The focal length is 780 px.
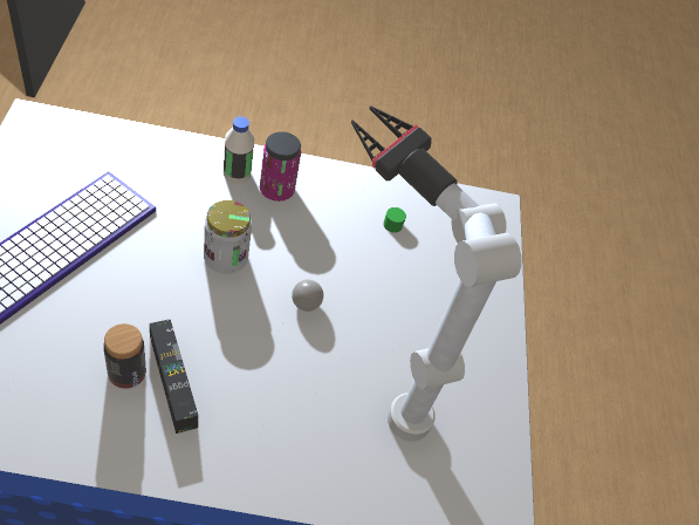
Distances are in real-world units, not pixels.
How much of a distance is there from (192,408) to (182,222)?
415mm

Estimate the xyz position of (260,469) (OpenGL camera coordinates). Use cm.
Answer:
(-13.8, -32.0, -120.2)

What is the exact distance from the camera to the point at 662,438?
2.454 m

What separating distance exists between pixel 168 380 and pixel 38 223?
0.417 metres

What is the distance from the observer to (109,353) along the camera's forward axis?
1168mm

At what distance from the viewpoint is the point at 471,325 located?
103.8 centimetres

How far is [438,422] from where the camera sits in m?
1.305

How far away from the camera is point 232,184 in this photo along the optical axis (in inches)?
61.00

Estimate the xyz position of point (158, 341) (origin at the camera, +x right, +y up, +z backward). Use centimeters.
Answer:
(-31.0, -12.8, -125.6)

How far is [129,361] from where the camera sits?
46.34 inches

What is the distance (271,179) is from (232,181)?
100 mm

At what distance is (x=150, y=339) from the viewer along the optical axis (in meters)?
1.305

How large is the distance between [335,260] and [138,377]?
0.436m

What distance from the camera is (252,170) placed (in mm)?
1582

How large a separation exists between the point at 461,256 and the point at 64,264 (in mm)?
745

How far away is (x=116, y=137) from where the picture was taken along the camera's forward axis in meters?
1.574

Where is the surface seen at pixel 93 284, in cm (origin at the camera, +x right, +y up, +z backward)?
(-44.9, -3.8, -135.4)
